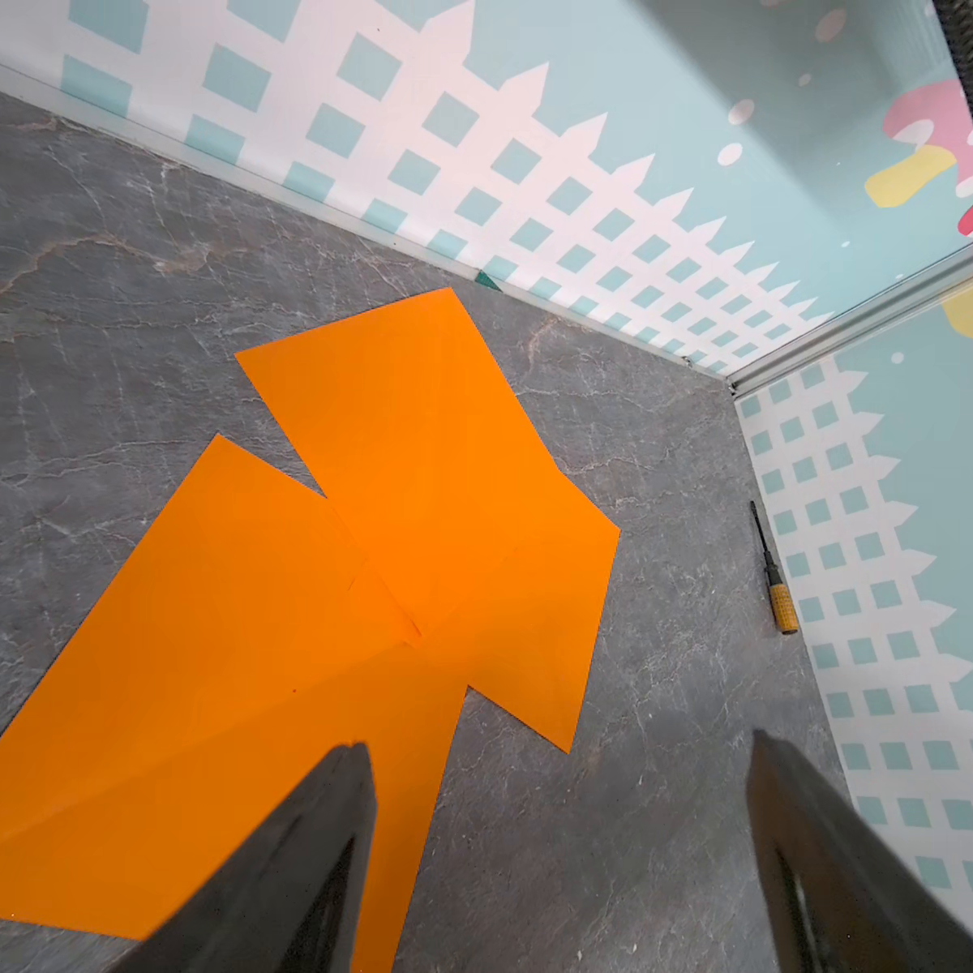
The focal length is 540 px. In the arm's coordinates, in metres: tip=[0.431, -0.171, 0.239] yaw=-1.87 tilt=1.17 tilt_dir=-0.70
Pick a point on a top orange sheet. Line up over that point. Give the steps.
Top orange sheet: at (298, 623)
Spot straight below the gripper: (204, 810)
Gap right in the picture ≈ 0.020 m
Gap up in the picture ≈ 0.081 m
Picture right, in the arm's axes = (cos(yaw), sin(yaw)) = (cos(-1.87), sin(-1.87)) = (-0.295, -0.956)
Picture up, in the arm's axes = (-sin(yaw), cos(yaw)) = (0.956, -0.295)
Move = gap right · picture right + gap up · picture up = 0.020 · (-0.295, -0.956) + 0.081 · (0.956, -0.295) = (0.072, -0.043) m
Goal = tip + move = (0.431, -0.171) + (0.072, -0.043) = (0.503, -0.214) m
Length of the move = √(0.072² + (-0.043)²) = 0.084 m
Already lined up (within 0.02 m)? 0.084 ≥ 0.02, so no
